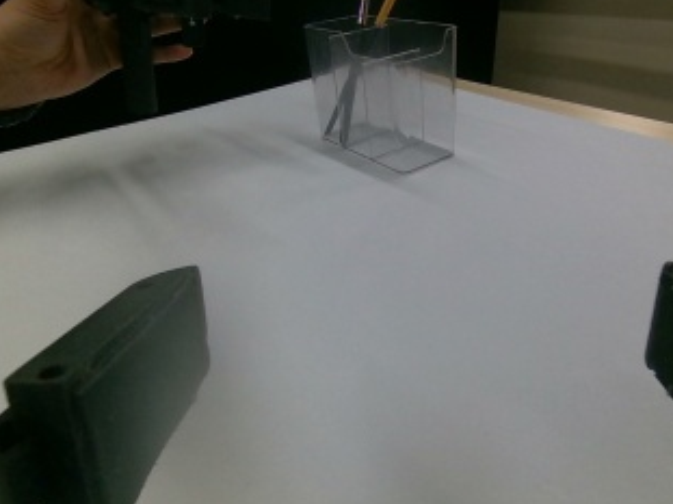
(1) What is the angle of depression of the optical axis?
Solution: 33 degrees
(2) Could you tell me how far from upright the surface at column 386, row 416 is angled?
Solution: 90 degrees
